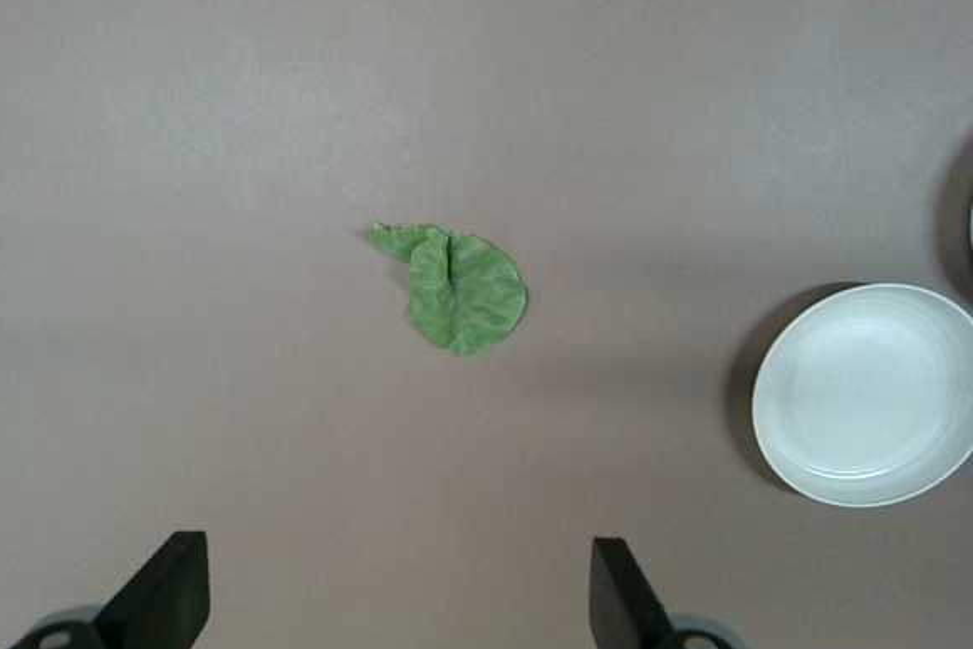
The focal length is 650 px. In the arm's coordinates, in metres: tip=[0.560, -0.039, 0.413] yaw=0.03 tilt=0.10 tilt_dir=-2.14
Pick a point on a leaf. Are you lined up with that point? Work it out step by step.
Leaf: pixel (467, 290)
Going straight down, the gripper lands at: (456, 315)
Offset right in the picture ≈ 0.009 m
Offset up in the picture ≈ 0.022 m
Picture right, in the arm's axes = (cos(yaw), sin(yaw)) = (cos(0.03), sin(0.03)) = (1.000, 0.030)
Picture up, in the arm's axes = (-sin(yaw), cos(yaw)) = (-0.030, 1.000)
Move = offset right · picture right + offset up · picture up = 0.009 · (1.000, 0.030) + 0.022 · (-0.030, 1.000) = (0.008, 0.022) m
Goal = tip + move = (0.560, -0.039) + (0.008, 0.022) = (0.568, -0.017) m
Length of the move = √(0.008² + 0.022²) = 0.023 m
Lined up (within 0.02 m)? 0.023 ≥ 0.02, so no
